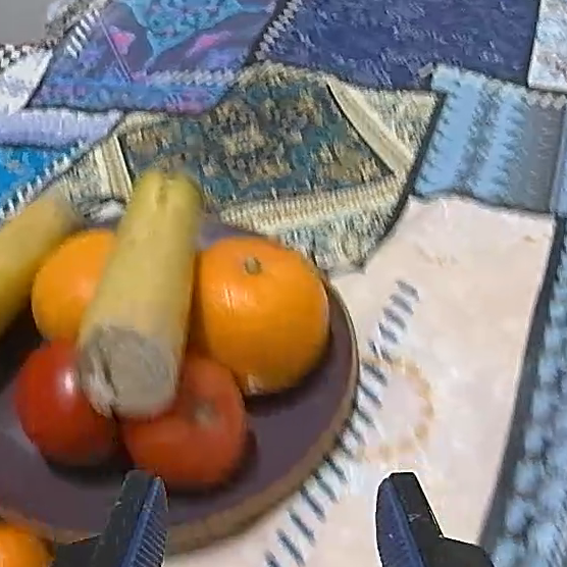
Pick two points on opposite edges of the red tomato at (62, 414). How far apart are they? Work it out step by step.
Actual size ≈ 4.7 cm
Opposite edges: (29, 355), (90, 464)
Size in the image = sqrt((90 - 29)^2 + (464 - 355)^2) = 125 px
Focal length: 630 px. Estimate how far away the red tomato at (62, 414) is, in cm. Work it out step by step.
Distance from the camera = focal length * actual size / size in the image = 630 * 4.7 / 125 = 23.7 cm
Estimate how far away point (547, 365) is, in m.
0.241
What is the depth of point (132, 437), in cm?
21.6
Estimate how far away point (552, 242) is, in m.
0.302
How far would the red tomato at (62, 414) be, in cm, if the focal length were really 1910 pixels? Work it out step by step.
Distance from the camera = focal length * actual size / size in the image = 1910 * 4.7 / 125 = 71.8 cm
